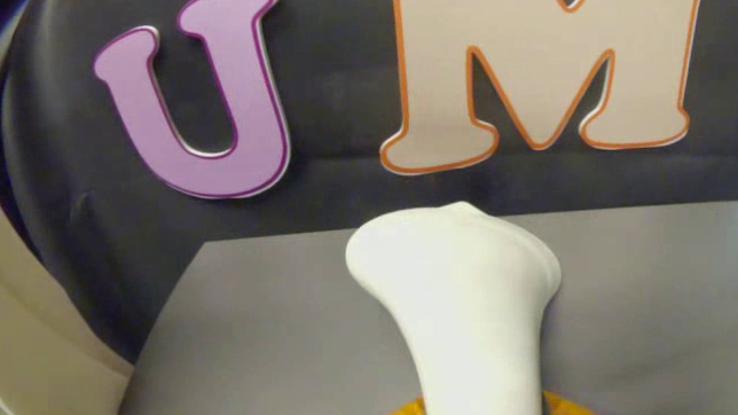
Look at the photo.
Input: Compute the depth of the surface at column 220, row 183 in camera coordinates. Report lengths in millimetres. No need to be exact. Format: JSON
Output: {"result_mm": 461}
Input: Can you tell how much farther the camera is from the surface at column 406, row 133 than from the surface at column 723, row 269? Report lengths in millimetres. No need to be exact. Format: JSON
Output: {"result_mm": 213}
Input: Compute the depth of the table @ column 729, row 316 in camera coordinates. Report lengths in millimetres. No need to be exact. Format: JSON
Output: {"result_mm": 129}
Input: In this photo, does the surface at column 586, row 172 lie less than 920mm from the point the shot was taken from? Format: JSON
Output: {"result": true}
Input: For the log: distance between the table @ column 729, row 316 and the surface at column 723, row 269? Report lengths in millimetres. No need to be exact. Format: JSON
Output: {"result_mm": 51}
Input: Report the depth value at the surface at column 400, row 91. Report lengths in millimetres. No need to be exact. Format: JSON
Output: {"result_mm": 346}
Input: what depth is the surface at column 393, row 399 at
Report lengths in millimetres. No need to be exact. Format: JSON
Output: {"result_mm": 155}
